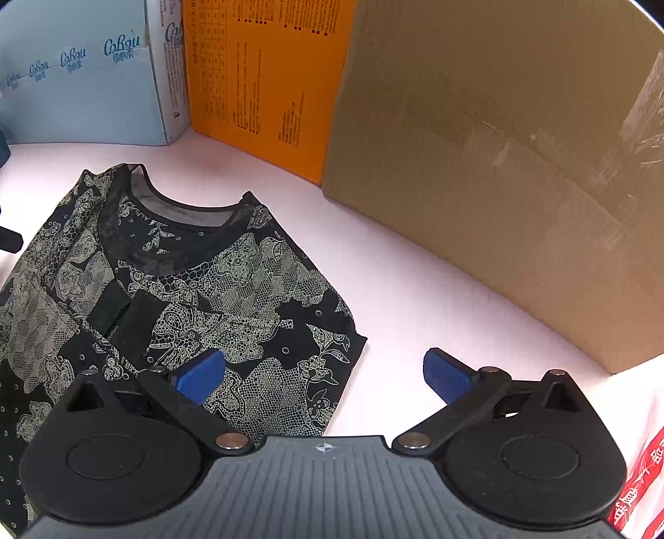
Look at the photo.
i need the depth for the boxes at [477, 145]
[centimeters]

17.8 cm

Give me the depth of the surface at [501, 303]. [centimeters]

26.2 cm

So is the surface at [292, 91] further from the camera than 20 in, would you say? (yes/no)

No

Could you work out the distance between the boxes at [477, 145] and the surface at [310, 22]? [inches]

6.1 in

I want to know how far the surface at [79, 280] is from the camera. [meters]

0.207 m

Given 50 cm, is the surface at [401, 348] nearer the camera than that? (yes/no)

Yes

